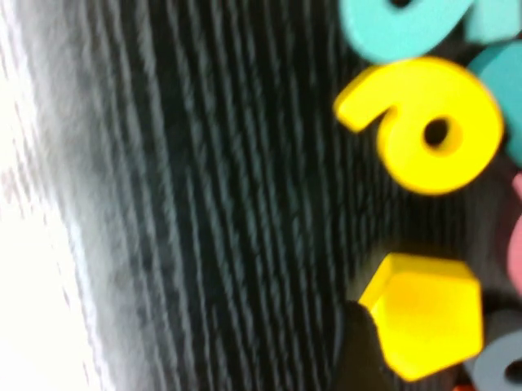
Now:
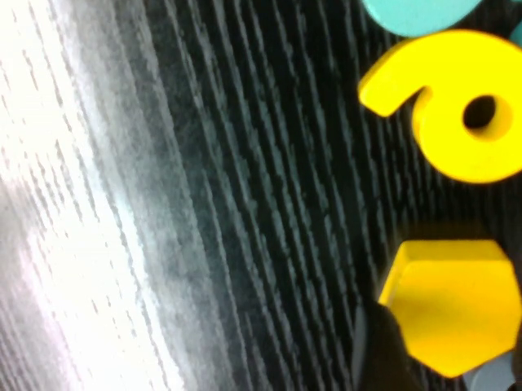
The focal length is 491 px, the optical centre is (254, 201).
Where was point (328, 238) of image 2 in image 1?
[294, 238]
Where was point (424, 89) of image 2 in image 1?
[390, 109]
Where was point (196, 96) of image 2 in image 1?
[188, 98]
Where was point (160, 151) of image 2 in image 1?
[147, 148]
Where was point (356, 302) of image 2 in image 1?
[315, 300]
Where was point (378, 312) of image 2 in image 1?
on the gripper
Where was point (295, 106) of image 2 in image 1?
[277, 115]
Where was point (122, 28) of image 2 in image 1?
[125, 28]
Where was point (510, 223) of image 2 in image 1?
[452, 233]
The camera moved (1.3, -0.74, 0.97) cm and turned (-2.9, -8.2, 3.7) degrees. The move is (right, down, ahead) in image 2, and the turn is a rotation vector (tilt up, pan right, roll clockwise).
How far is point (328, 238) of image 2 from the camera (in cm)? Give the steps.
Match in image 1: (294, 238)
Lens distortion: small
Without the rotation = (294, 238) rotated by (2.9, 8.2, -3.7) degrees = (367, 209)
Shift in x = 367 - 328 = 39 px
Pixels from centre = 367 - 254 = 113 px
Depth = (focal length · move right - pixels from centre · move ahead) / shift = (491 · 1.3 - 113 · 0.97) / 39 = (638.3 - 109.61) / 39 = 528.69 / 39 = 13.6 cm
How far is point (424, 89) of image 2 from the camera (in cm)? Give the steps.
Match in image 1: (390, 109)
Lens distortion: small
Without the rotation = (390, 109) rotated by (2.9, 8.2, -3.7) degrees = (464, 66)
Shift in x = 464 - 424 = 40 px
Pixels from centre = 464 - 254 = 210 px
Depth = (focal length · move right - pixels from centre · move ahead) / shift = (491 · 1.3 - 210 · 0.97) / 40 = (638.3 - 203.7) / 40 = 434.6 / 40 = 10.9 cm
